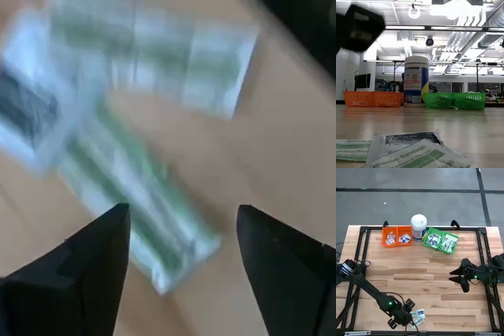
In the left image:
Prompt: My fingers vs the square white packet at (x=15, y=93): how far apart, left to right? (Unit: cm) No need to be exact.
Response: left: 8

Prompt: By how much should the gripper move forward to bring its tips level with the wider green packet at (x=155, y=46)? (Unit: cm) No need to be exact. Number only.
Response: 5

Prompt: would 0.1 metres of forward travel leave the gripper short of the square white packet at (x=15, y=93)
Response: No.

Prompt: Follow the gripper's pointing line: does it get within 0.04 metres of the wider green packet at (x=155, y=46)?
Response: No.

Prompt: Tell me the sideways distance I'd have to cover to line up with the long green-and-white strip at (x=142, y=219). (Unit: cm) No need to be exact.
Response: left: 2

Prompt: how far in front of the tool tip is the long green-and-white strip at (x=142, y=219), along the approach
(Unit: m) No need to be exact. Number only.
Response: 0.02

